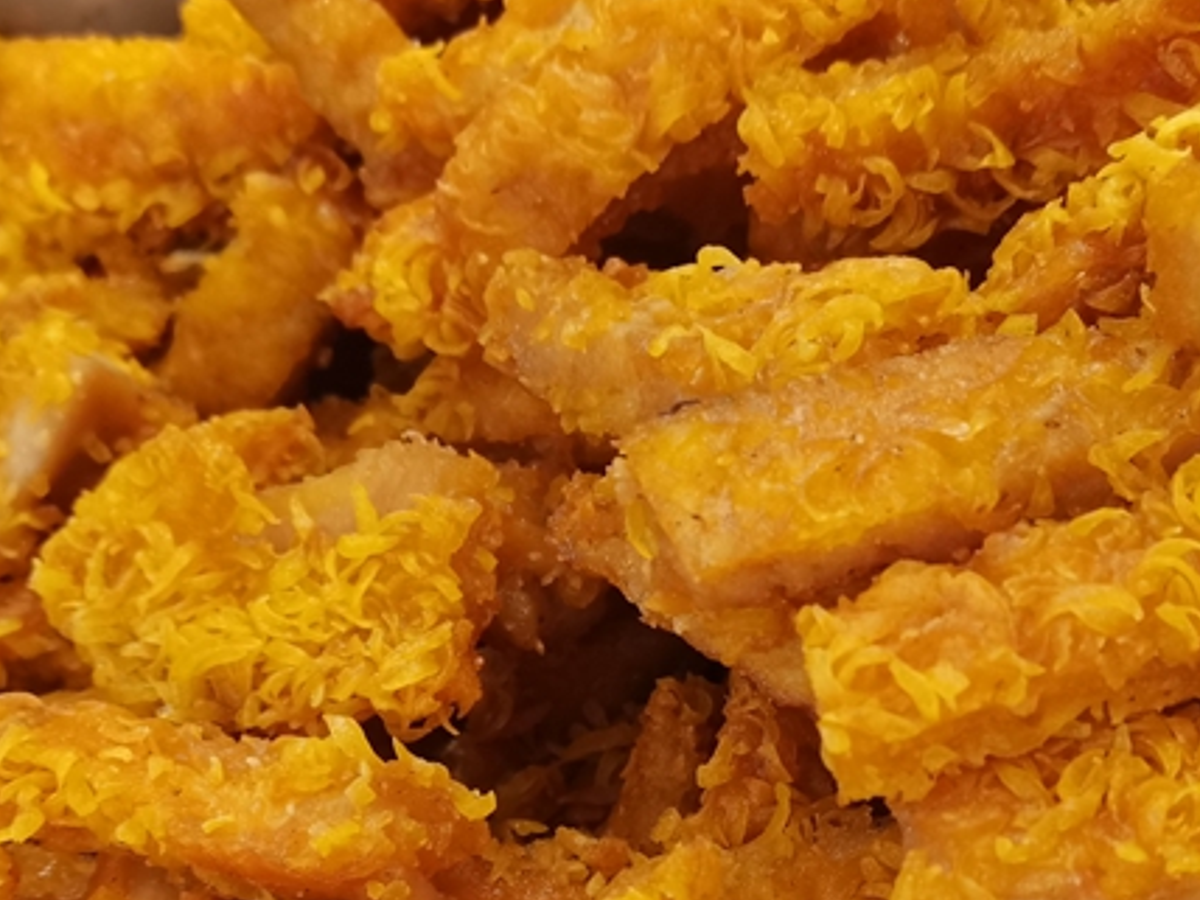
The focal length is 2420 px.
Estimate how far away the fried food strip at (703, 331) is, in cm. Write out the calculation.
Endpoints: (482, 334), (982, 318)
Actual span ~ 5.3 cm
Span in the image = sqrt((982 - 482)**2 + (334 - 318)**2) = 500 px
Depth = focal length * actual span / span in the image = 2420 * 5.3 / 500 = 25.7 cm
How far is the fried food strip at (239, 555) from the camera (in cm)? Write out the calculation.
Endpoints: (31, 575), (497, 575)
Actual span ~ 5.4 cm
Span in the image = 497 - 31 = 466 px
Depth = focal length * actual span / span in the image = 2420 * 5.4 / 466 = 28.0 cm
